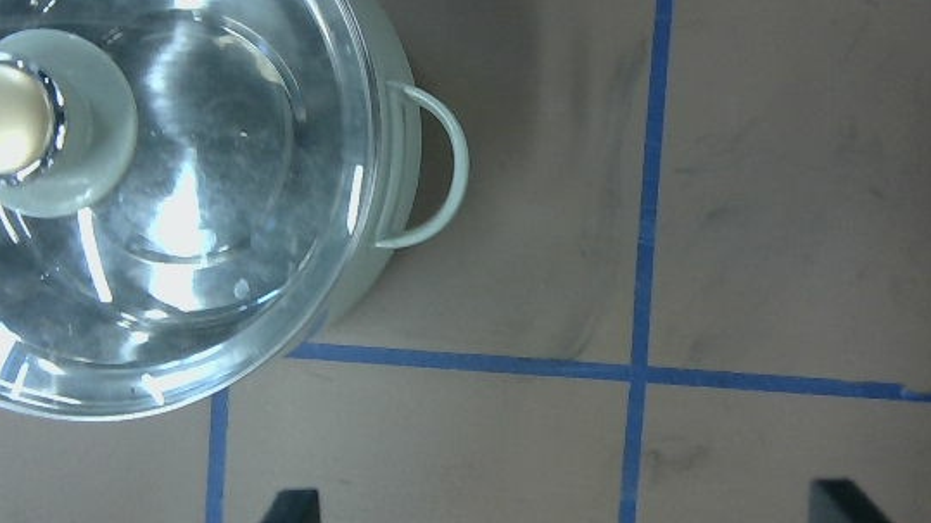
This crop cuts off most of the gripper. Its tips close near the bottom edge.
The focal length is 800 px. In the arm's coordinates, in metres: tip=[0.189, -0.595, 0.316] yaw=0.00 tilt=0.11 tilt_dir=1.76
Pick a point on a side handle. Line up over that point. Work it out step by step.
Side handle: at (462, 161)
Spot straight below the gripper: (534, 314)
Gap right in the picture ≈ -0.033 m
Gap up in the picture ≈ 0.082 m
Picture right, in the arm's axes = (cos(yaw), sin(yaw)) = (cos(0.00), sin(0.00)) = (1.000, 0.000)
Picture up, in the arm's axes = (-sin(yaw), cos(yaw)) = (0.000, 1.000)
Move = gap right * picture right + gap up * picture up = -0.033 * (1.000, 0.000) + 0.082 * (0.000, 1.000) = (-0.033, 0.082) m
New position = tip + move = (0.189, -0.595) + (-0.033, 0.082) = (0.156, -0.513) m
Distance to move = sqrt((-0.033)^2 + 0.082^2) = 0.088 m
Already lined up (within 0.02 m)? 0.088 >= 0.02, so no
